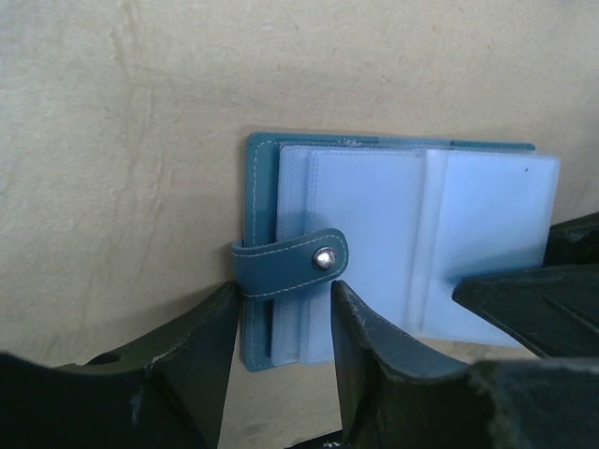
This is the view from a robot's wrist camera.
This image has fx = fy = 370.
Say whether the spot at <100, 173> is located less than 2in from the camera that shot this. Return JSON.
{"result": false}
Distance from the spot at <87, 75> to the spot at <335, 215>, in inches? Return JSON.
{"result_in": 3.8}
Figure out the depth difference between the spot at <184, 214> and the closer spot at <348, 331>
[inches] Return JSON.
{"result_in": 1.7}
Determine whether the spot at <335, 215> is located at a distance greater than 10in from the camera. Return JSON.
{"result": false}
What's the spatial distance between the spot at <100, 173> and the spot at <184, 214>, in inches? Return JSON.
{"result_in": 1.2}
